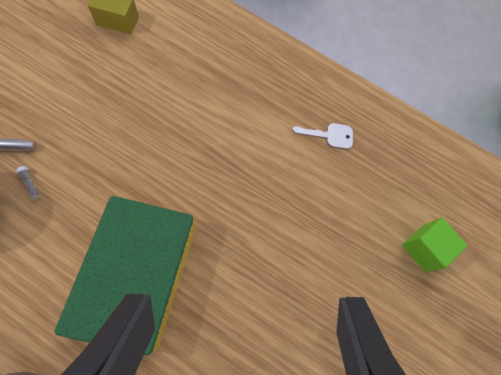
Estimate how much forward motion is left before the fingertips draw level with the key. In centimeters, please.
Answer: 18.4 cm
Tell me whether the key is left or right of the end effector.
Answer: right
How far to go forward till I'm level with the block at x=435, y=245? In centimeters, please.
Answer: 11.1 cm
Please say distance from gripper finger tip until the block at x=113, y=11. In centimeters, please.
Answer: 27.5 cm
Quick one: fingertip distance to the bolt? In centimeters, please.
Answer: 20.4 cm
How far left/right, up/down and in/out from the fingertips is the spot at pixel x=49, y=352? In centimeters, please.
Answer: left 13.0 cm, down 8.2 cm, forward 5.9 cm
